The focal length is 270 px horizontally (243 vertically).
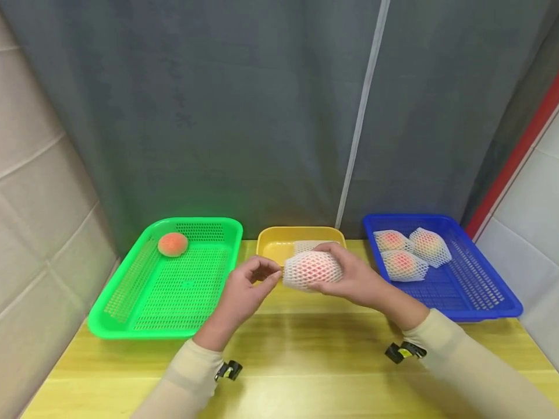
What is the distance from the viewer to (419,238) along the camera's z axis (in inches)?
28.73

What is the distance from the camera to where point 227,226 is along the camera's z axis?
0.80m

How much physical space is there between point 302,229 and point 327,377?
1.267ft

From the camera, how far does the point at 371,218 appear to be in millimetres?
753

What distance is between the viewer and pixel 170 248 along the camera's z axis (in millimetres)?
761

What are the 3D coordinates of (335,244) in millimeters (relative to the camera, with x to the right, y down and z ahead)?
(102, 71, 485)

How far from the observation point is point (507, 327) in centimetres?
58.9

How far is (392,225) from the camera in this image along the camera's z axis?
748 millimetres

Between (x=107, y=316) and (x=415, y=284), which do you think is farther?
(x=415, y=284)

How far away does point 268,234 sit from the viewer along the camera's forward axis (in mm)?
768

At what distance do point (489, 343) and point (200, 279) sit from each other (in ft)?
2.29

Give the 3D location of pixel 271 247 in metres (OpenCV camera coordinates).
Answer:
(-0.022, 0.122, 0.794)

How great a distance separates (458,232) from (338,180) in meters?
0.37

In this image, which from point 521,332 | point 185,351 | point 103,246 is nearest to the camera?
point 185,351

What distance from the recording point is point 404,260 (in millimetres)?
659

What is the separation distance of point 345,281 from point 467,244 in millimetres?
448

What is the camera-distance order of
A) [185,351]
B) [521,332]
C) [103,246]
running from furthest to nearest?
[103,246]
[521,332]
[185,351]

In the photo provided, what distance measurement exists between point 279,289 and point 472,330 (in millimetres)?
465

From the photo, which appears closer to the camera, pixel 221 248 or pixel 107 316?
pixel 107 316

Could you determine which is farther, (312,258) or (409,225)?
(409,225)

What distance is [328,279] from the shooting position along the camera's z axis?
46.8 cm

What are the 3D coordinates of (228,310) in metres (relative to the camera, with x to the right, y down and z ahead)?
(-0.082, 0.182, 0.445)

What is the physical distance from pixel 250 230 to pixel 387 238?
0.40 m
